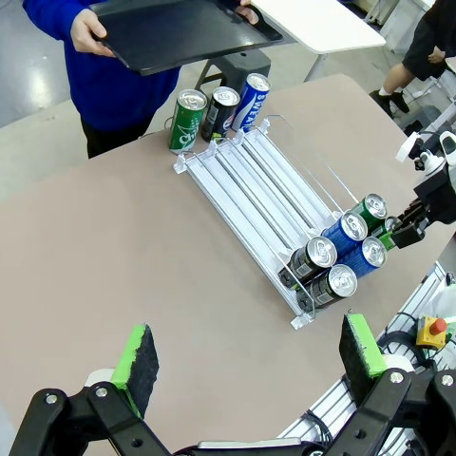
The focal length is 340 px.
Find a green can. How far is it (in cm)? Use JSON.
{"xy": [191, 102], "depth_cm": 56.1}
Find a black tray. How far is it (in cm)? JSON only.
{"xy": [156, 35], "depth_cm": 58.1}
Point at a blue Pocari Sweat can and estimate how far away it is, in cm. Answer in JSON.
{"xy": [369, 256], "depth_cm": 51.0}
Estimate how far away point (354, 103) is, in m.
0.926
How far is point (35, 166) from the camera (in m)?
1.514
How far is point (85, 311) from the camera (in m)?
0.502
